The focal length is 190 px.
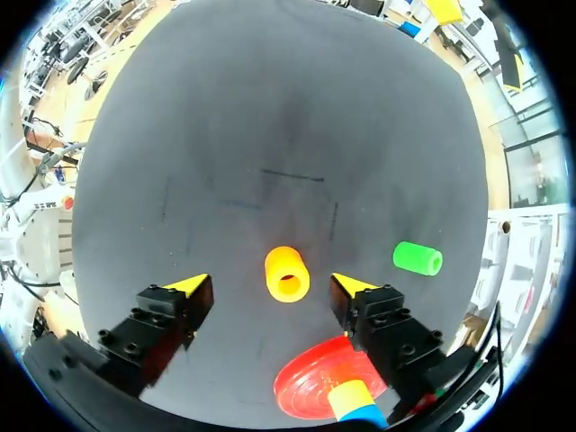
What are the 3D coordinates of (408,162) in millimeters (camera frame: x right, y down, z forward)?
(142, -53, 168)

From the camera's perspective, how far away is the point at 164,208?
16.2 cm

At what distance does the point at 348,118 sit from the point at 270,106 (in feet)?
0.260

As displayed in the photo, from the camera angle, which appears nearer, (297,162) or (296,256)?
(296,256)

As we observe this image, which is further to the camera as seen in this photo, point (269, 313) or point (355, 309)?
point (269, 313)

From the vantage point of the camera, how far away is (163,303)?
0.060 meters

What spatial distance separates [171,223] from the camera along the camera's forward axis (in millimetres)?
162

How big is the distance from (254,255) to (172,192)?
0.323 ft

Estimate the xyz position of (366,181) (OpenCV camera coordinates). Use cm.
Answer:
(8.5, -2.8, 16.7)

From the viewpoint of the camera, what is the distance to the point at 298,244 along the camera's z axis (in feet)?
0.538

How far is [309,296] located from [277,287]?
68mm

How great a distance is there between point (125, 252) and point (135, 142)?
0.125 m

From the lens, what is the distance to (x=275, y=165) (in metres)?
0.165

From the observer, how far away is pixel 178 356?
15.8 centimetres

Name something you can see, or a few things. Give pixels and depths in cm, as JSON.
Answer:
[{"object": "upright orange cylinder", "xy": [286, 274], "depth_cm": 11.2}]

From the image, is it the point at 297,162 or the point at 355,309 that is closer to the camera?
the point at 355,309

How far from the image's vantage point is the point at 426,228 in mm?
167

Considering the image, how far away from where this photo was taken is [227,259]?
0.532 feet
